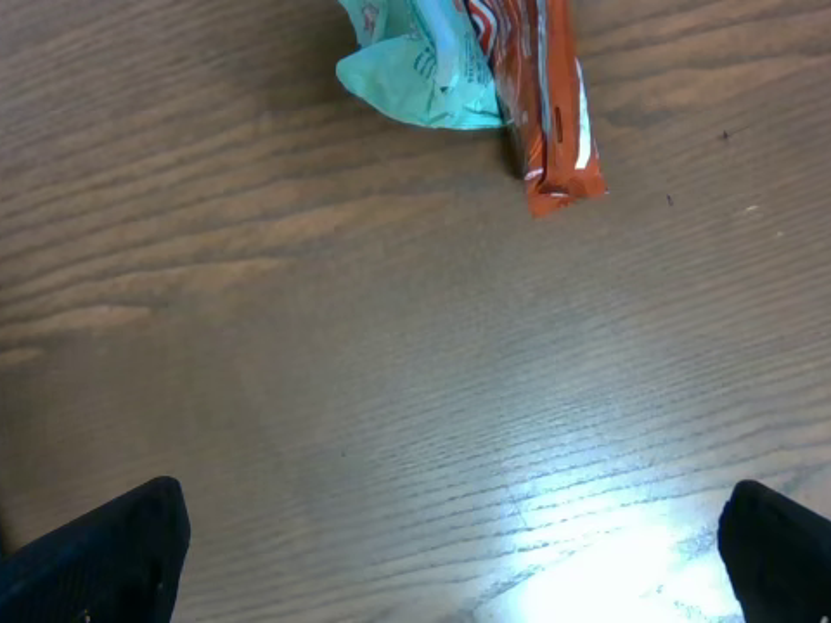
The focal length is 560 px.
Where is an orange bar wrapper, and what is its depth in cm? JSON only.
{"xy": [561, 184], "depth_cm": 23.8}
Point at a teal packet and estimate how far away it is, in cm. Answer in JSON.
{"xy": [416, 71], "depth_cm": 22.4}
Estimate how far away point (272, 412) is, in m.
0.278
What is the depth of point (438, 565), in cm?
27.9
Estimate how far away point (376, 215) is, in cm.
26.9
